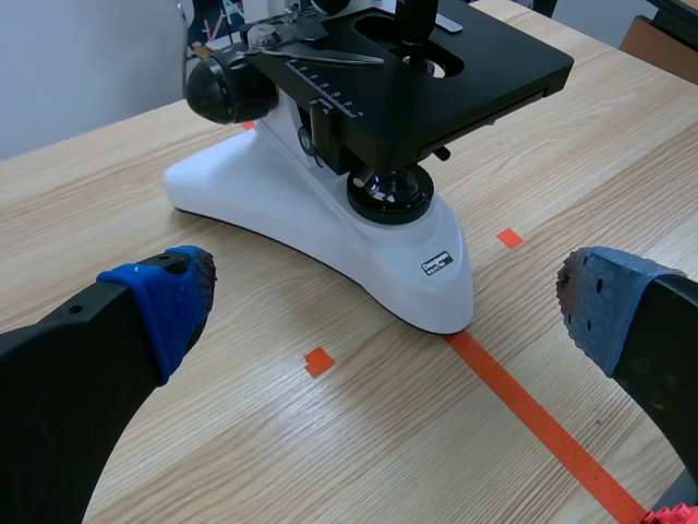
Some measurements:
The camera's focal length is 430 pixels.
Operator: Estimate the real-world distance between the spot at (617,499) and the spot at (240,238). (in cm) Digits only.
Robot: 34.8
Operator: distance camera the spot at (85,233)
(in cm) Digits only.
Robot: 39.9
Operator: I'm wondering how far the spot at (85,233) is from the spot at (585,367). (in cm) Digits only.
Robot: 44.7
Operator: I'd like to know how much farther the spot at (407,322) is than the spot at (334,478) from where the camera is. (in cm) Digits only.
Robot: 5.4
